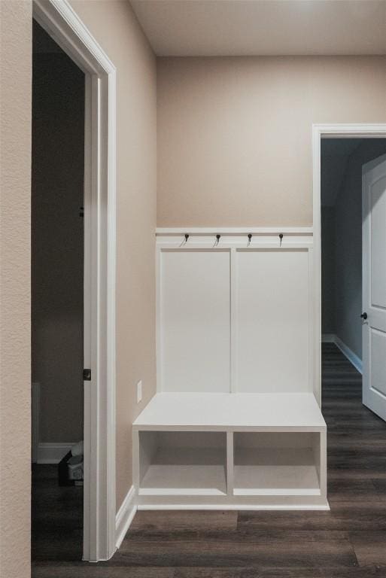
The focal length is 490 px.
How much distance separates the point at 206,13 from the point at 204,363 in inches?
82.5

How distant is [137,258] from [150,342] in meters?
0.60

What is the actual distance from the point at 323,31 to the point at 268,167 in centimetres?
84

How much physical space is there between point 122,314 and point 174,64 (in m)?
1.85

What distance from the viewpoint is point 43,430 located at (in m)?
3.28

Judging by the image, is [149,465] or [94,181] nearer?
[94,181]

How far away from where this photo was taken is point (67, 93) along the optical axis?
324 centimetres

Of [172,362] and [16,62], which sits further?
[172,362]

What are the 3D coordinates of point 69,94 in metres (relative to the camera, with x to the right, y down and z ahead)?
(-0.82, -1.29, 3.24)

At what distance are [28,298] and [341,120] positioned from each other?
2648 millimetres

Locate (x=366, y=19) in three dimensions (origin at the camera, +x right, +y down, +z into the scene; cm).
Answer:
(98, -151, 275)

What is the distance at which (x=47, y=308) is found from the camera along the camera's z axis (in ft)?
10.7

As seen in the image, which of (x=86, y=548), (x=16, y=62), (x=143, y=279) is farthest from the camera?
(x=143, y=279)

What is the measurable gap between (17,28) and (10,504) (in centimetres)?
118

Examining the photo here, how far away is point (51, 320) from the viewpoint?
3268mm

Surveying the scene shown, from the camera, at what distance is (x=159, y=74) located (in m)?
3.27

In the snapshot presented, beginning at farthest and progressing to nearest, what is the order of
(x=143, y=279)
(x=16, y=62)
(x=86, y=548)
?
(x=143, y=279) → (x=86, y=548) → (x=16, y=62)

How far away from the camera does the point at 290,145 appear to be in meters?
3.23

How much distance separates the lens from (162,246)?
10.7ft

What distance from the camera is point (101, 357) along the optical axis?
217 centimetres

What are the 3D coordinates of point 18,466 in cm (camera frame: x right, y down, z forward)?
(-44, 45, 124)

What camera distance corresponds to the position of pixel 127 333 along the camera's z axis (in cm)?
251

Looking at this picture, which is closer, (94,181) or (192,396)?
(94,181)
